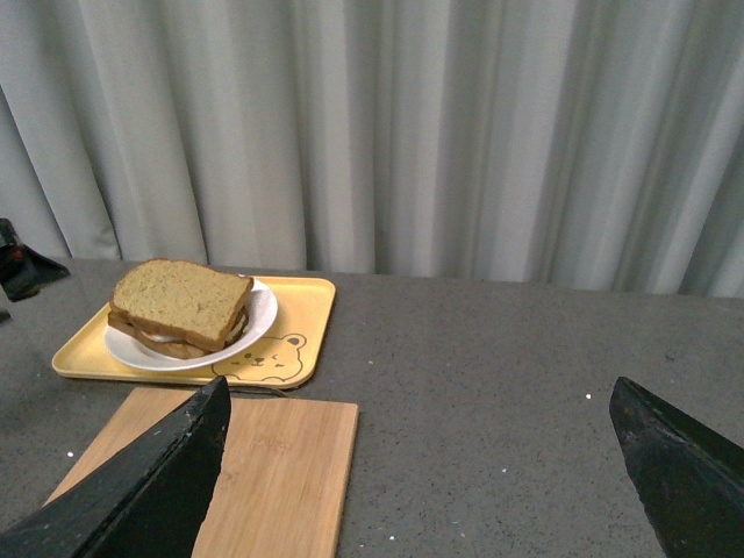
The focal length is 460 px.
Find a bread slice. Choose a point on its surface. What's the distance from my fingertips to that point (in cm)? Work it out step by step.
Where the fingertips would meet: at (409, 388), depth: about 10.0 cm
Bread slice: at (187, 301), depth: about 52.3 cm
Forward = object depth - fingertip depth = 52.3 - 10.0 = 42.3 cm
Right of the fingertips: about -21.7 cm
Down from the fingertips: about -0.3 cm
Straight-line distance = sqrt(forward^2 + right^2 + down^2) = sqrt(42.3^2 + (-21.7)^2 + (-0.3)^2) = 47.5 cm
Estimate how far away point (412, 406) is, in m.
0.49
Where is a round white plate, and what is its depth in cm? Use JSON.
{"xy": [124, 348], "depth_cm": 52.4}
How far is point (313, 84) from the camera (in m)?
0.62
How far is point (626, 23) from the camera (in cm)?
55.5
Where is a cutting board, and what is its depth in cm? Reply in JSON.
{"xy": [277, 500], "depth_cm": 36.6}
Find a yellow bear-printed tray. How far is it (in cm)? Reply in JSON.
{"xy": [280, 360], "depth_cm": 54.9}
